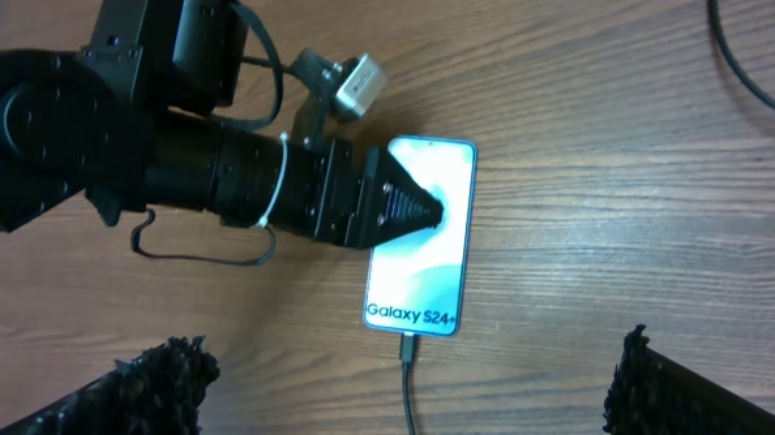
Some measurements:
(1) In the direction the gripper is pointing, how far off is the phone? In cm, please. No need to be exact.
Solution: Roughly 23cm.
